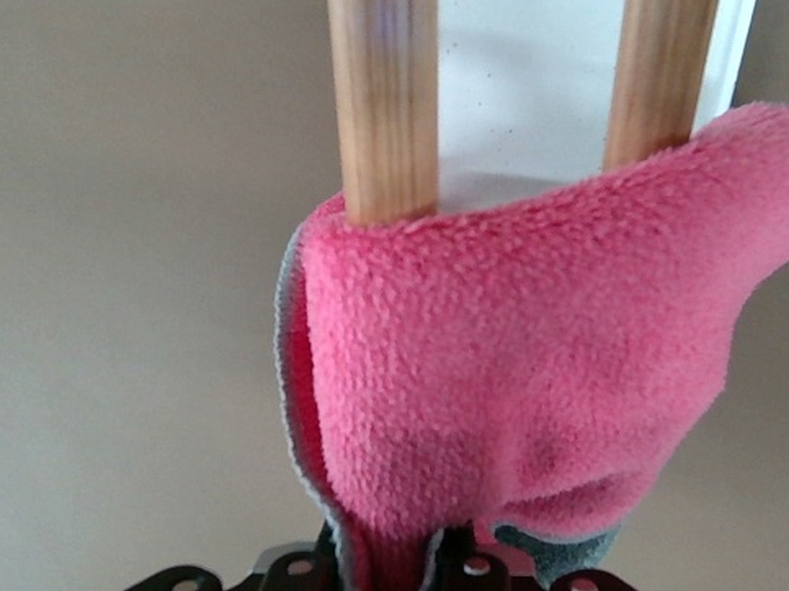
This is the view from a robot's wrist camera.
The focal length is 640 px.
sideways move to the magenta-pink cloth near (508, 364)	2.1 cm right
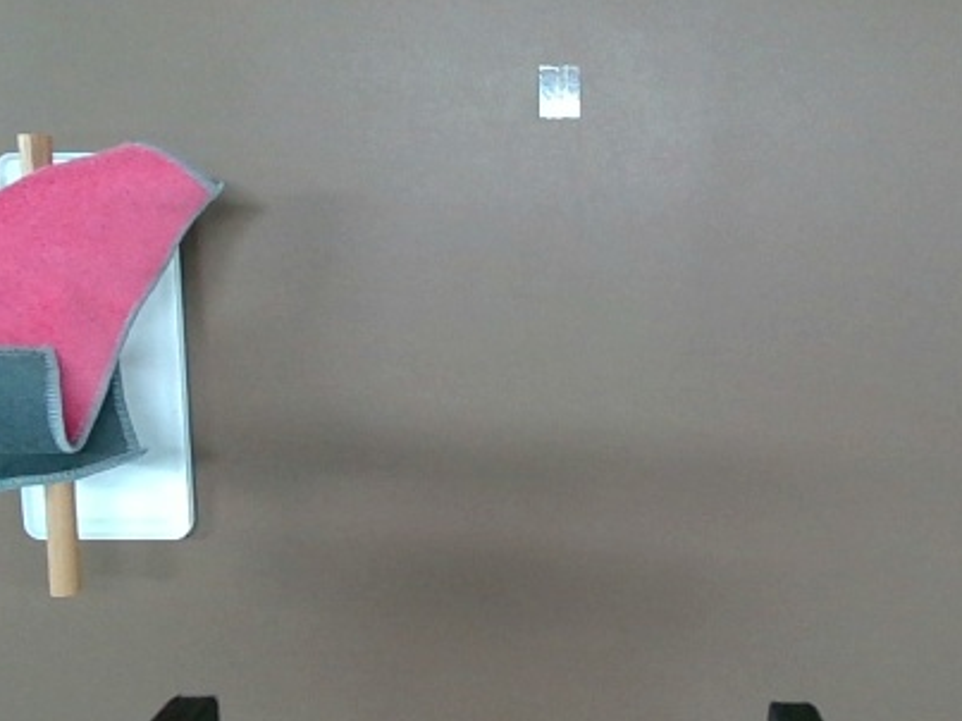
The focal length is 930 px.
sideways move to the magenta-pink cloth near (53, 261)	24.3 cm left
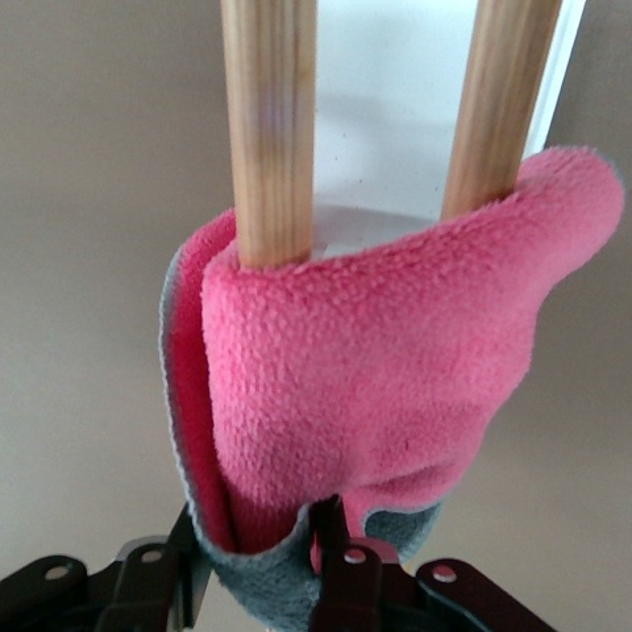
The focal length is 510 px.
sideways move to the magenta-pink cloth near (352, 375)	2.2 cm right
